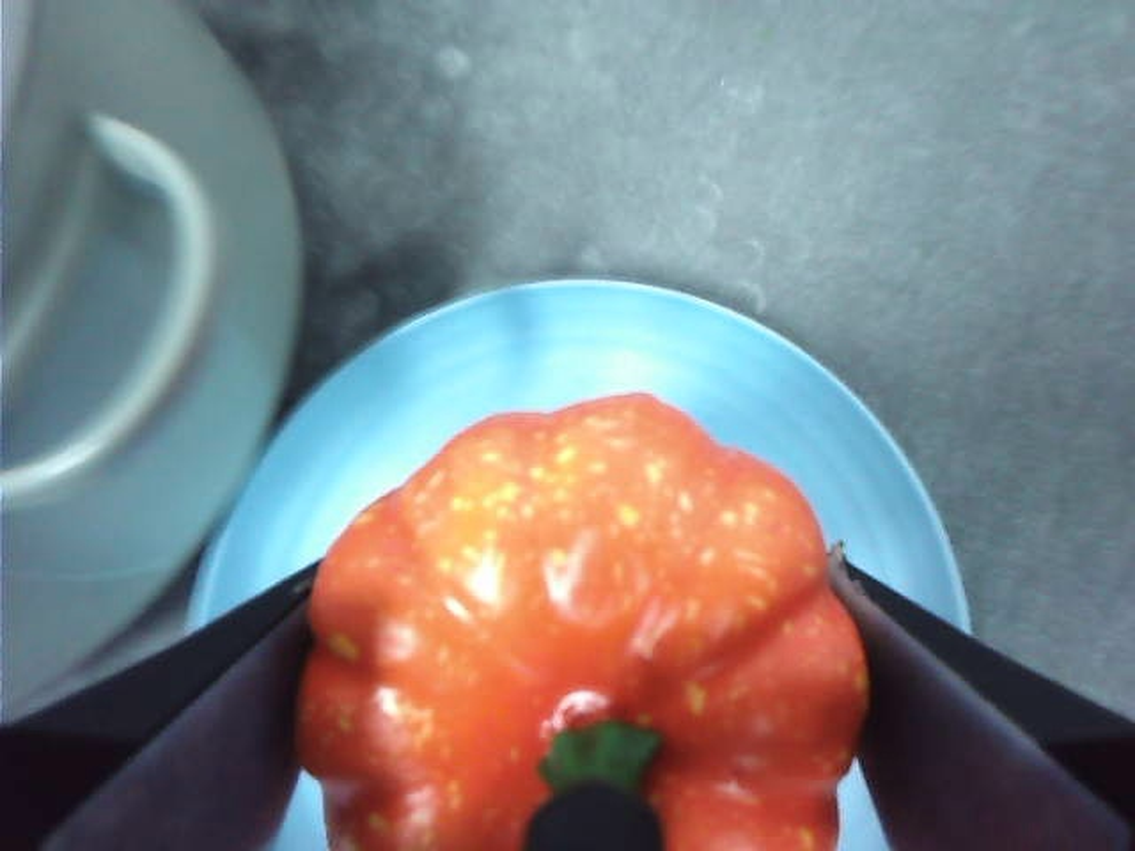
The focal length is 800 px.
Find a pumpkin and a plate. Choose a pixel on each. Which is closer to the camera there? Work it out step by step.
Pumpkin: at (586, 612), depth ≈ 9.3 cm
Plate: at (534, 346), depth ≈ 24.3 cm
Compare the depths: 9.3 < 24.3
Closer: pumpkin
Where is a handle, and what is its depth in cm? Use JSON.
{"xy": [190, 266], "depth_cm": 13.6}
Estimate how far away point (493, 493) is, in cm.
10.0
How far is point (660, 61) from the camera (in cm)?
27.7
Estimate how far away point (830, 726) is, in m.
0.10
